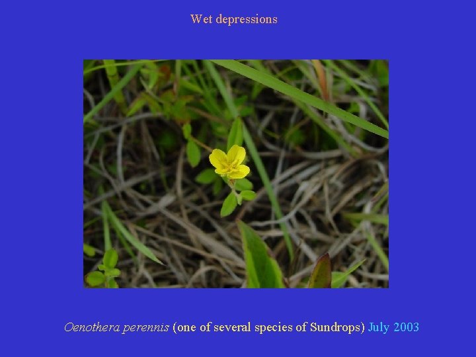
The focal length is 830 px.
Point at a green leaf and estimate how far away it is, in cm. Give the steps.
Pixel: (300, 95)
Opposite edges: (211, 61), (387, 135)
Apparent span = √((387 - 211)² + (135 - 61)²) = 191 px
Real span ≈ 7.6 cm
Depth = focal length · real span / apparent span = 830 · 7.6 / 191 = 33.0 cm
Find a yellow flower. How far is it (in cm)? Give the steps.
Pixel: (230, 162)
Opposite edges: (209, 155), (248, 168)
Apparent span = √((248 - 209)² + (168 - 155)²) = 41 px
Real span ≈ 1.6 cm
Depth = focal length · real span / apparent span = 830 · 1.6 / 41 = 32.4 cm
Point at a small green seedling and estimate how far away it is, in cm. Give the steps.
Pixel: (105, 272)
Opposite edges: (96, 287), (116, 252)
Apparent span = √((116 - 96)² + (287 - 252)²) = 40 px
Real span ≈ 1.7 cm
Depth = focal length · real span / apparent span = 830 · 1.7 / 40 = 35.3 cm
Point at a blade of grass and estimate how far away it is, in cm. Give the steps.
Pixel: (253, 154)
Opposite edges: (207, 61), (293, 257)
Apparent span = √((293 - 207)² + (257 - 61)²) = 214 px
Real span ≈ 9.3 cm
Depth = focal length · real span / apparent span = 830 · 9.3 / 214 = 36.1 cm
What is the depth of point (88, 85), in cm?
36.8
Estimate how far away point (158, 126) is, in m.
0.375
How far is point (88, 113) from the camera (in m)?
0.360
